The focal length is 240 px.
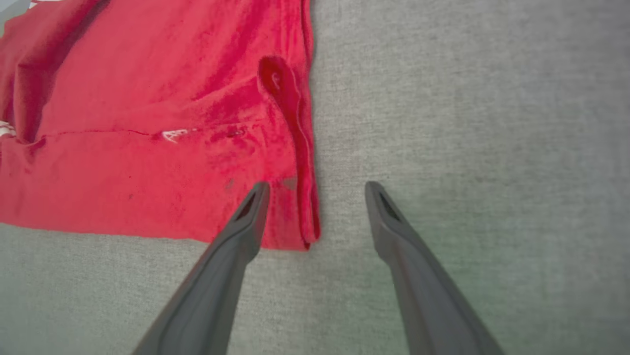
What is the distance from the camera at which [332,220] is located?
116 millimetres

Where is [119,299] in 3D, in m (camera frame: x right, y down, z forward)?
(-0.125, 0.080, 0.151)

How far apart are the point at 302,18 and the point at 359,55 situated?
0.041 meters

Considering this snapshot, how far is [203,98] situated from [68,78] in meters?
0.170

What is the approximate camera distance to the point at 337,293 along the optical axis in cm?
11.2

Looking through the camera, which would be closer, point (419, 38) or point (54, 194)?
point (419, 38)

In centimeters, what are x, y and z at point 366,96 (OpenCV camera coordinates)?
(2.6, -3.9, 11.9)

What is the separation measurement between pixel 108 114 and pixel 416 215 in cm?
21.3

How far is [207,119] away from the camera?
5.31 inches

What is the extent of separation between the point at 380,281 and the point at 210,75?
0.145m

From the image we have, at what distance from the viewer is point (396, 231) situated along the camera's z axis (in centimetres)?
7.7

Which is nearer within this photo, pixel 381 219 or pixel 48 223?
pixel 381 219

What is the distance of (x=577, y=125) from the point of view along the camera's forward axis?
3.69 inches

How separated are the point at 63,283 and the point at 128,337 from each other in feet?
0.250

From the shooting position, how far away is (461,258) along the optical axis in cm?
10.0

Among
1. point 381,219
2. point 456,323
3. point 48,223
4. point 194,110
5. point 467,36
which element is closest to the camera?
point 456,323

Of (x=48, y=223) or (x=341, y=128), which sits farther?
(x=48, y=223)

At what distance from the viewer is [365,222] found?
0.366 feet

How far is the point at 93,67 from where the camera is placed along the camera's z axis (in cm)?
18.9

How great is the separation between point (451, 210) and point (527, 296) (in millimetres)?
43

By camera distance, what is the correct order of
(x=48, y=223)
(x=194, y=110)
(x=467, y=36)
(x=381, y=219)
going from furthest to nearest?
(x=48, y=223)
(x=194, y=110)
(x=467, y=36)
(x=381, y=219)

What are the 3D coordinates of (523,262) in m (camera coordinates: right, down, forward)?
(0.084, 0.035, 0.093)

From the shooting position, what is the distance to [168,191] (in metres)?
0.142
